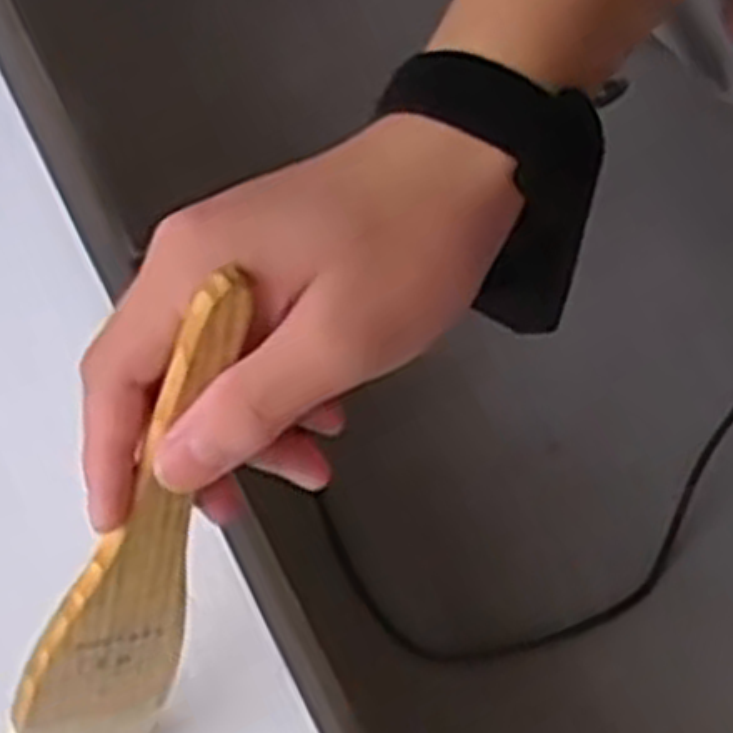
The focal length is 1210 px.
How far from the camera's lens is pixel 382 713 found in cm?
66.4

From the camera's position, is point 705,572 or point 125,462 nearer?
point 125,462

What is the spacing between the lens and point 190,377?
31.8 cm

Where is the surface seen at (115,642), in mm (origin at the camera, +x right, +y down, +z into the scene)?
(-75, 83, 373)

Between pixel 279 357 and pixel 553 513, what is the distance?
1.370 feet

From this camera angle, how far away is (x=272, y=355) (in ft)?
1.04

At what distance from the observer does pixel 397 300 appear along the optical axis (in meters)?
0.32

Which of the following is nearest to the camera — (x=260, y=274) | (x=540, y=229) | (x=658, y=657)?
(x=260, y=274)

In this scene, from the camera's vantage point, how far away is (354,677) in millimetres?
671

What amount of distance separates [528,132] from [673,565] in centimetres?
41.3

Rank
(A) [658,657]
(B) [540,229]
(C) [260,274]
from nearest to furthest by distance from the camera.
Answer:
(C) [260,274]
(B) [540,229]
(A) [658,657]

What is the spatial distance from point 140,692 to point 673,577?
37.6 centimetres

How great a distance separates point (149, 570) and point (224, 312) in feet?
0.30

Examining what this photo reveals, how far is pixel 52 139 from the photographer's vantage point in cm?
82.2

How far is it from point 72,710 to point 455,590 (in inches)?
13.37

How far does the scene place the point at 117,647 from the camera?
374 millimetres

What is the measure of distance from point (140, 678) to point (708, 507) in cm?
39.9

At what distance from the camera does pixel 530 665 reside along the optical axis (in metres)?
0.67

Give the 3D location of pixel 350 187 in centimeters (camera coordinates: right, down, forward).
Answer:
(-0.4, -4.8, 32.5)

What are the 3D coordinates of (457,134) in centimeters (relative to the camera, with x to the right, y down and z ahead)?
(2.5, -6.4, 33.1)

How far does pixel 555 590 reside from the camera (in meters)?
0.69

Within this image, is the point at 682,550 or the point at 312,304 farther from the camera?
the point at 682,550
